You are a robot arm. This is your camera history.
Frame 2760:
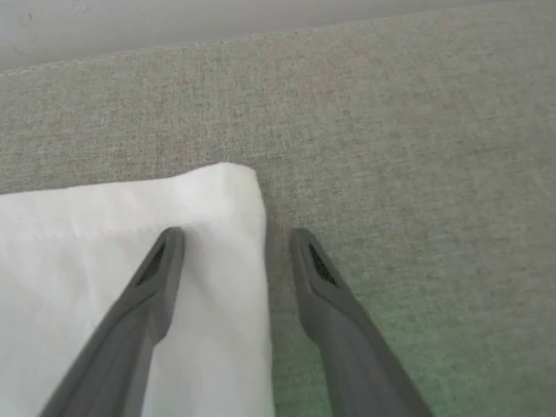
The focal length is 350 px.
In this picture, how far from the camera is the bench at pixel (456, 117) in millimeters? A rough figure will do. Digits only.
135
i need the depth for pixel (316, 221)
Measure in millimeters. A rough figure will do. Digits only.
121
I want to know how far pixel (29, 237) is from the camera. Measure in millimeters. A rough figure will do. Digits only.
120
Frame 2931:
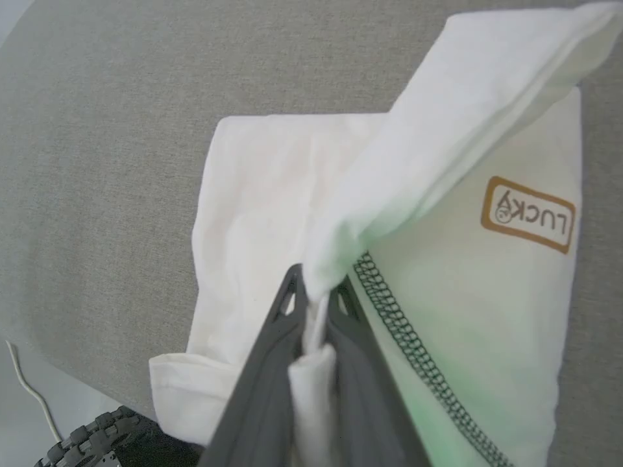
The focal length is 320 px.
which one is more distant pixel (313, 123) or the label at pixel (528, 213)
pixel (313, 123)
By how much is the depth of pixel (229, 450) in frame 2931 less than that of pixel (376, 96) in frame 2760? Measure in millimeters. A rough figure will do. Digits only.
81
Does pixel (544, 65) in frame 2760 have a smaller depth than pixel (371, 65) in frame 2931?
yes
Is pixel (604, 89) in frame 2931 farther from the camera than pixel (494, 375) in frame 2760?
yes
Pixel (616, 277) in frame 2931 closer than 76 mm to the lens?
no
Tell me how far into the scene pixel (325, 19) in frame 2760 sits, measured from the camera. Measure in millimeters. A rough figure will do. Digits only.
235
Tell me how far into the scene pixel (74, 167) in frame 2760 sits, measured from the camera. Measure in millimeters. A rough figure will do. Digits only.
130
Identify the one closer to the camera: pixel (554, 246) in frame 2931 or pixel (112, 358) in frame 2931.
pixel (554, 246) in frame 2931
